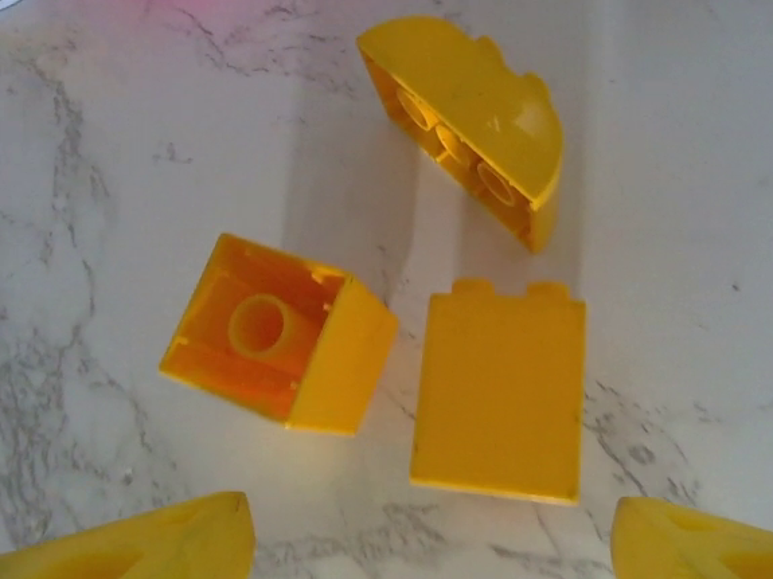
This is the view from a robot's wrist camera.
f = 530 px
[request] Work out how much the end effector should move sideways and vertically to point at the small orange curved plastic brick @ (485, 120). No need to be exact. Spell it out.
[reply] right eleven millimetres, then up sixty-three millimetres
[request] Compute the depth of the small orange curved plastic brick @ (485, 120) in camera coordinates. No need to be exact. Spell it out.
[reply] one hundred seventeen millimetres
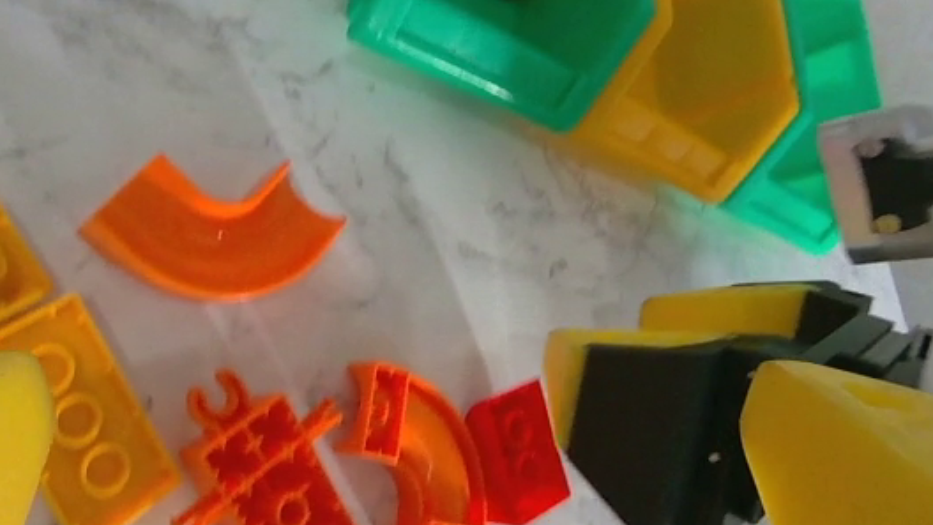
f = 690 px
[request] Work out how much the end effector should move sideways and vertically to point at the small yellow block @ (112, 471). No need to be exact. Spell it out.
[reply] left eighty millimetres, then down ninety-three millimetres
[request] Compute the depth of the small yellow block @ (112, 471) in camera coordinates. No need to be exact. Spell it out.
[reply] one hundred ninety-two millimetres
